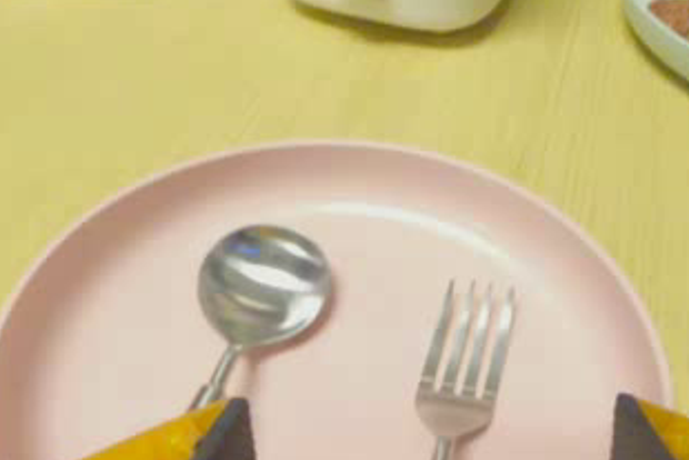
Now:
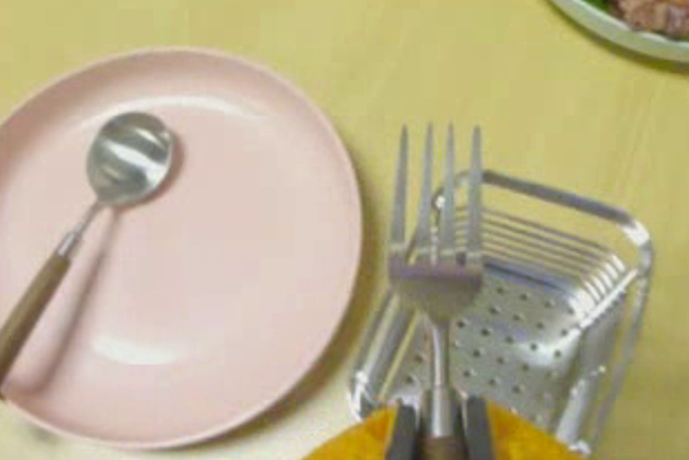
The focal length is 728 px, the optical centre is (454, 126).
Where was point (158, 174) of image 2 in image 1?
[308, 305]
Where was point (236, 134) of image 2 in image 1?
[412, 243]
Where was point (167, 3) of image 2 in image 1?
[252, 107]
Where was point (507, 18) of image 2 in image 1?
[656, 106]
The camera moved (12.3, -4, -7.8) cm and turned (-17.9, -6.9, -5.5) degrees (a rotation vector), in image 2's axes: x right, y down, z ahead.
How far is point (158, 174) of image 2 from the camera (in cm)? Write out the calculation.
Same point in image 1: (308, 305)
Lens distortion: too large to triangulate
Depth by eye ≈ 33.1 cm
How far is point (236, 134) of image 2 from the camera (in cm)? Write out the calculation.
Same point in image 1: (412, 243)
Lens distortion: too large to triangulate
Depth by eye ≈ 35.1 cm
